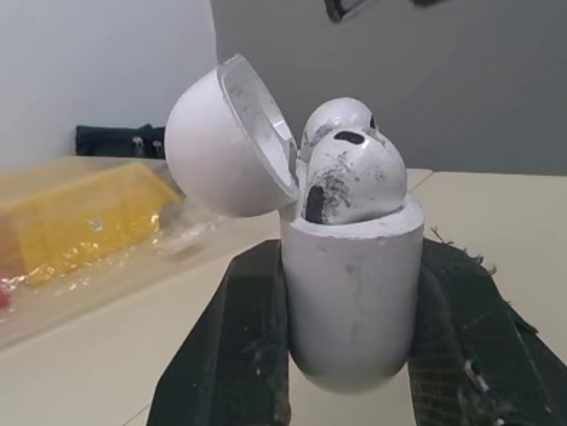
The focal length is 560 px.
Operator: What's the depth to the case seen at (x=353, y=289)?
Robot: 74mm
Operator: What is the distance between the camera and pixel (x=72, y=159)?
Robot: 598mm
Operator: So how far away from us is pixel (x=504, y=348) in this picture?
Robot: 64mm
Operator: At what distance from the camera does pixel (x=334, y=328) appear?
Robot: 76mm
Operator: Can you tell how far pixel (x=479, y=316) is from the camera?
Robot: 67mm
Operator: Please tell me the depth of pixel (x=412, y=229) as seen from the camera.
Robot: 75mm
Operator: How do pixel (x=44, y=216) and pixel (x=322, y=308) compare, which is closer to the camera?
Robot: pixel (x=322, y=308)
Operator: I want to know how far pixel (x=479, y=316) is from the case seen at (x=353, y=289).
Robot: 16mm
